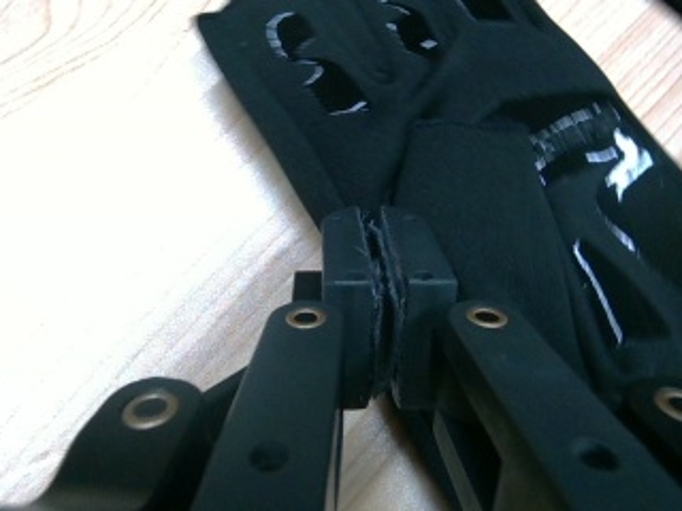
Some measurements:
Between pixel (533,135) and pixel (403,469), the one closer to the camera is pixel (403,469).
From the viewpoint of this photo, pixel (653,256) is 11.5 centimetres away.
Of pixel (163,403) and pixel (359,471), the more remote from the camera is pixel (359,471).
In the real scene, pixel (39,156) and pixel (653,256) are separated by 15.5 centimetres, point to point.
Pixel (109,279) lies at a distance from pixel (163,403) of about 5.7 centimetres.
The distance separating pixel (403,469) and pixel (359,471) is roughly 1.0 centimetres.
